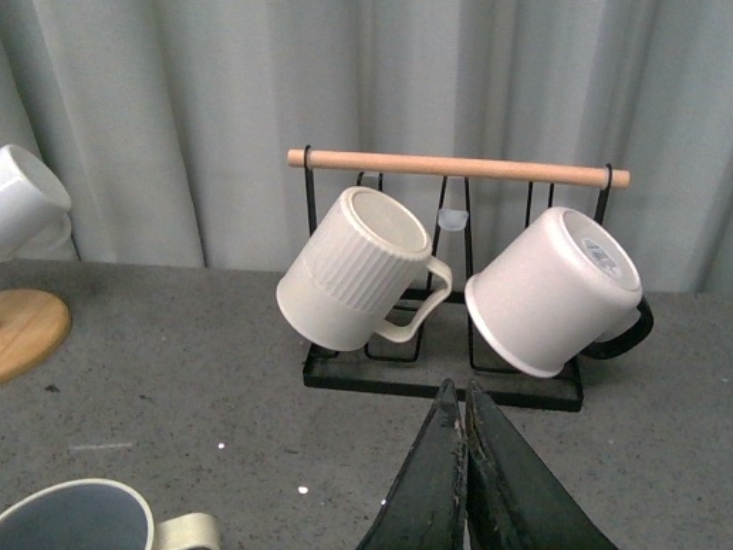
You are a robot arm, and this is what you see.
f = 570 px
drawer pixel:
not in view
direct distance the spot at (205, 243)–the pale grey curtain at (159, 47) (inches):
7.9
